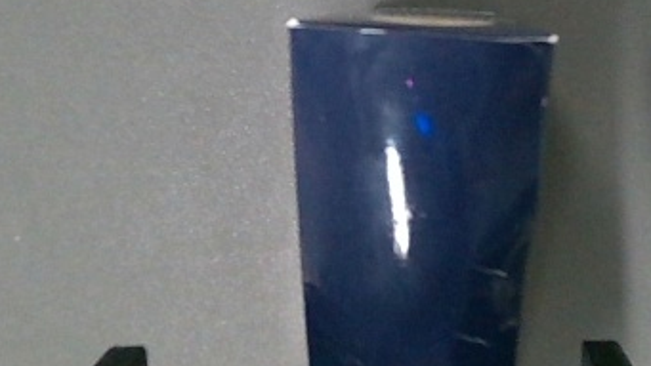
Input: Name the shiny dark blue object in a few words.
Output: a glossy box
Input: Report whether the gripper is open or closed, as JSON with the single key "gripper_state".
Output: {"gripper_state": "open"}
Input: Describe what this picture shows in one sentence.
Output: A glossy dark blue box rests on a plain grey surface, with the two dark tips of a gripper visible at the bottom edge of the view.
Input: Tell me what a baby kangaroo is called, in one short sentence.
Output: A baby kangaroo is called a joey.
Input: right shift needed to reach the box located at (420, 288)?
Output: yes
